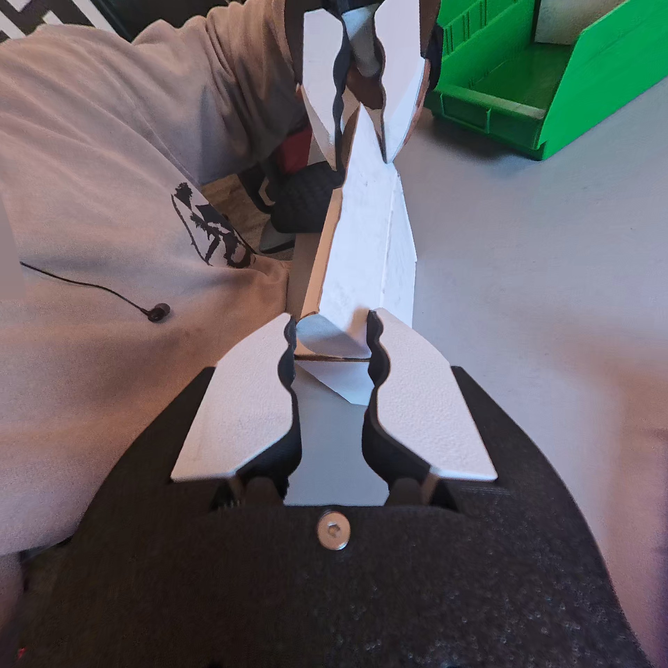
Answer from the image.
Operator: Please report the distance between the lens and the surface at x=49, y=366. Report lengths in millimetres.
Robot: Roughly 196 mm.
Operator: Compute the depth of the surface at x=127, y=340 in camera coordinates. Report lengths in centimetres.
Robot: Roughly 23.7 cm.
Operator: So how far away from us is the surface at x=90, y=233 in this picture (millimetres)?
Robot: Roughly 232 mm.
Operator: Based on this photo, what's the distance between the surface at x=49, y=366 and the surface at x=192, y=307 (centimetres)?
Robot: Roughly 11.9 cm.
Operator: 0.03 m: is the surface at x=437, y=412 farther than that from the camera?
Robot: Yes.
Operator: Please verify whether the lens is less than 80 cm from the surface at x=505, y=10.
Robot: Yes.
